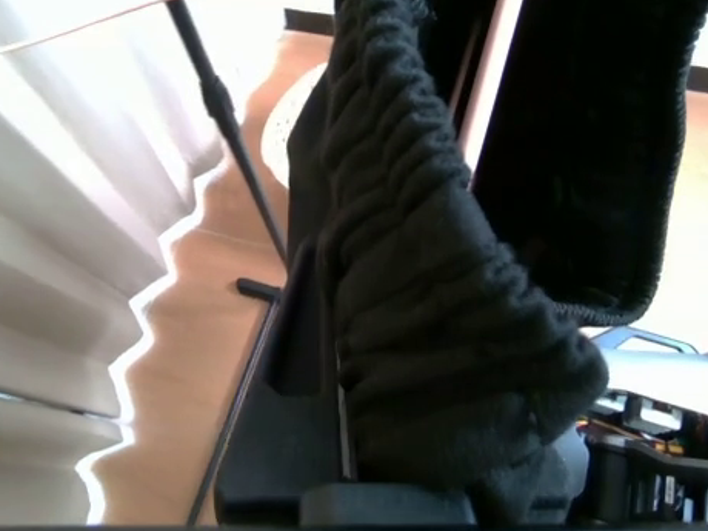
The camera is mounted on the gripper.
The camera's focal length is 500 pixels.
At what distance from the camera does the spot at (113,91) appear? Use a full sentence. The spot at (113,91) has a depth from the camera of 40.2 inches.
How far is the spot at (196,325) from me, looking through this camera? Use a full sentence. Measured from the camera, the spot at (196,325) is 54.4 inches away.
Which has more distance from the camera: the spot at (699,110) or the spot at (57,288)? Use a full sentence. Comparing how far the spot at (57,288) and the spot at (699,110) are from the camera, the farther is the spot at (699,110).
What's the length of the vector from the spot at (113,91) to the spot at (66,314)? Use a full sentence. The direct distance between the spot at (113,91) and the spot at (66,314) works out to 18.9 inches.
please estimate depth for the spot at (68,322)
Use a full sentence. The photo places the spot at (68,322) at a depth of 41.5 inches.
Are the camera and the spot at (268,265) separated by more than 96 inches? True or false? False.
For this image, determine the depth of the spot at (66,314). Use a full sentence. The spot at (66,314) appears at a camera distance of 40.7 inches.
